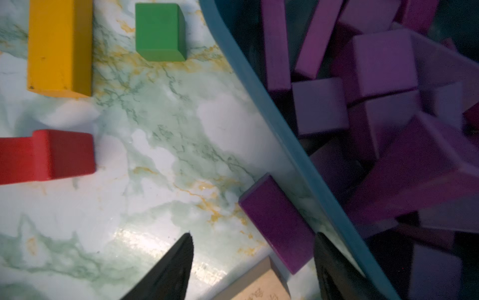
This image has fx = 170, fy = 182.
Fingertips to the green cube seen at <158, 18>: how far, in m? Answer: 0.147 m
Work out how much the end effector should move sideways and vertically to point at the yellow bar seen at <59, 69>. [m] Answer: Left: 0.126 m and up: 0.081 m
What is the depth gap between the gripper fingertips and the yellow bar seen at <59, 69>, along the approach direction only, in m? Answer: 0.056 m
